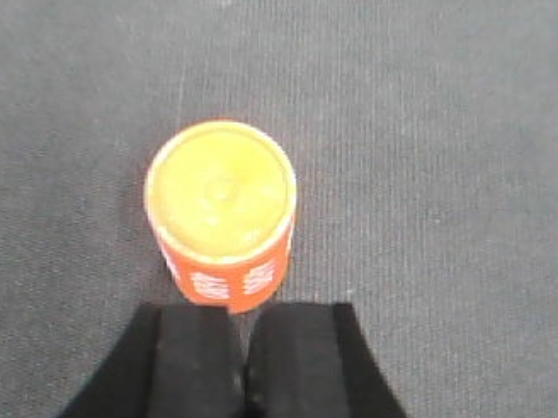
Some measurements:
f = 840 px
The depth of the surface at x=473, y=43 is 35.5 centimeters.
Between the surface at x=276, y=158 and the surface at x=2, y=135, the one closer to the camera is the surface at x=276, y=158.
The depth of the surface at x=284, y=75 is 35.0 centimeters.
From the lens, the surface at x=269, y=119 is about 34.5 centimeters away.
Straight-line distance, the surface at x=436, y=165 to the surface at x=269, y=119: 6.9 centimeters.
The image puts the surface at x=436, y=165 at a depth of 33.9 centimeters.
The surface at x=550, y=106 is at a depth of 34.6 centimeters.
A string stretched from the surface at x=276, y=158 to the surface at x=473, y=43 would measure 13.7 centimeters.
